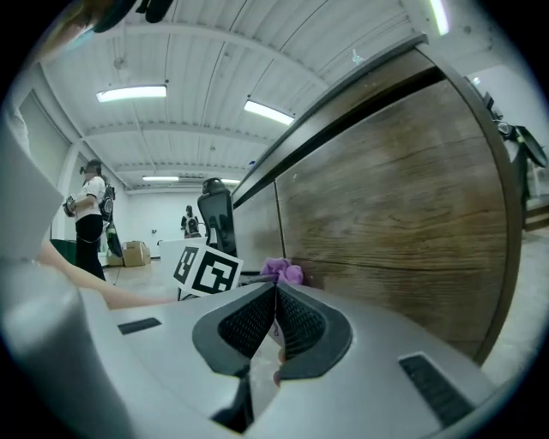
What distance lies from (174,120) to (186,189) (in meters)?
2.942

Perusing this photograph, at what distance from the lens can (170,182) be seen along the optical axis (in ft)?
12.590

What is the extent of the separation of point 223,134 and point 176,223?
3.648 metres

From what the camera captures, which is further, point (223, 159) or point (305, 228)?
point (223, 159)

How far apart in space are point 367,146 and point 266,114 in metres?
2.529

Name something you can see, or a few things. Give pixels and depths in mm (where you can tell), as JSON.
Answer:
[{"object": "person", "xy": [90, 215]}, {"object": "purple cloth", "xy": [282, 272], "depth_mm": 267}]

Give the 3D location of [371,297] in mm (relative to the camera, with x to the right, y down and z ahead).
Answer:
(136, 112, 142)

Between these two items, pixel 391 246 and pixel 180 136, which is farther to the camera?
pixel 180 136

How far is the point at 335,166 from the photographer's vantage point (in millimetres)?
185

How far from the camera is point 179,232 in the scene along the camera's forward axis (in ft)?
13.686

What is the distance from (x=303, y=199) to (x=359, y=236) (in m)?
0.125

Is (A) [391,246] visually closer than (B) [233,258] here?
Yes

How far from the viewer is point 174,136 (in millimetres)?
2230

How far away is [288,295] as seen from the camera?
0.088m

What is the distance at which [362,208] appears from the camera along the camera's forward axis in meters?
0.157

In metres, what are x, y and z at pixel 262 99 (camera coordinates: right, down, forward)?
(-0.232, -2.202, 1.884)

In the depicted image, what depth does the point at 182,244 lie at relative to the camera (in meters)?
1.396

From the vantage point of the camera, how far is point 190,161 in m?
3.332
